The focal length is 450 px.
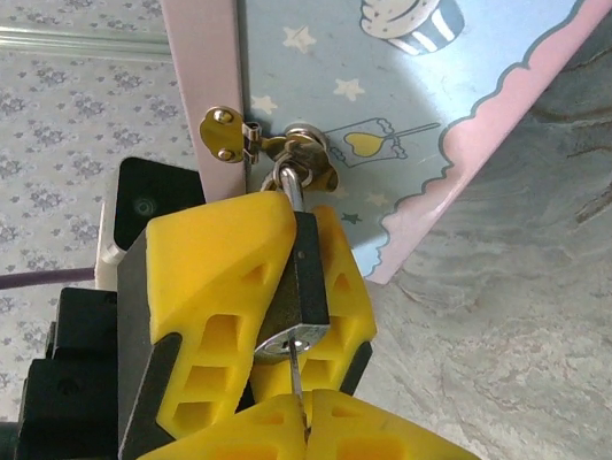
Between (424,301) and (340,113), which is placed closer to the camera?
(340,113)

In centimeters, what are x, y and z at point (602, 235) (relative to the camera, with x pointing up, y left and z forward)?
(-0.2, -9.4, 14.3)

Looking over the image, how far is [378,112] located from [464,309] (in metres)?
0.148

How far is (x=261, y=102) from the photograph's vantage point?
0.338 ft

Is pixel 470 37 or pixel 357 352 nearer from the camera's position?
pixel 470 37

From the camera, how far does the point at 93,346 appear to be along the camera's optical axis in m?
0.139

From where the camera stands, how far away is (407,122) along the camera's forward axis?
0.094m

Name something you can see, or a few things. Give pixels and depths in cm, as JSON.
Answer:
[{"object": "key", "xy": [296, 373], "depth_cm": 10.0}, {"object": "small dark padlock", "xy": [304, 277], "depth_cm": 9.5}]

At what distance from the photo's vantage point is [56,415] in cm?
12.3

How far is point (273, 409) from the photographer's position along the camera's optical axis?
80 millimetres

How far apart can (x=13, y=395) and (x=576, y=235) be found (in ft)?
2.556

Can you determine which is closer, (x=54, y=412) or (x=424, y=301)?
(x=54, y=412)

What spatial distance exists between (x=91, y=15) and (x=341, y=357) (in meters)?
0.873

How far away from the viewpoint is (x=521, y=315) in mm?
177

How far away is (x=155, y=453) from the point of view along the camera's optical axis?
0.066 meters

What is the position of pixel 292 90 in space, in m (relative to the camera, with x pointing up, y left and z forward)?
(0.030, 0.003, 0.099)

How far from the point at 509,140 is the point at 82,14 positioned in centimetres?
83.4

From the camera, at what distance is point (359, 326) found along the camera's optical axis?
117 millimetres
